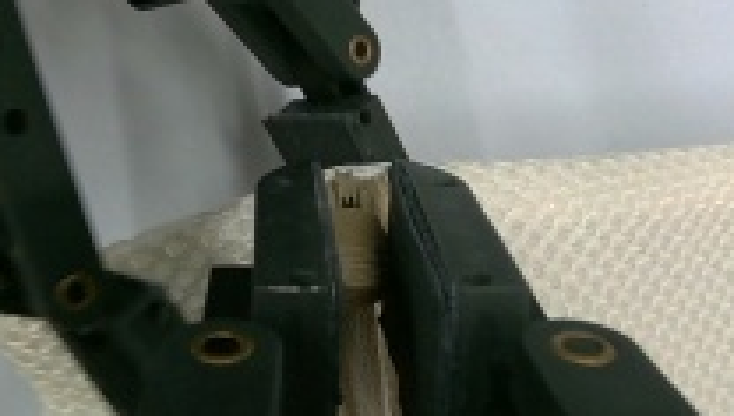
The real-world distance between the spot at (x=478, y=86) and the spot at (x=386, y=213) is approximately 0.10 meters.
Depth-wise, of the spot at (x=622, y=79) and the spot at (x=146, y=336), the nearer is the spot at (x=146, y=336).
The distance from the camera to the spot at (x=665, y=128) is 0.20 meters.
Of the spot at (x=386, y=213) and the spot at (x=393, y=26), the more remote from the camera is the spot at (x=393, y=26).
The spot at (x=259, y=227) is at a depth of 0.09 meters.
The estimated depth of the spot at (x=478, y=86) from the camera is 0.19 meters.
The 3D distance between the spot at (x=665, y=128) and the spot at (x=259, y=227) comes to 0.14 meters.
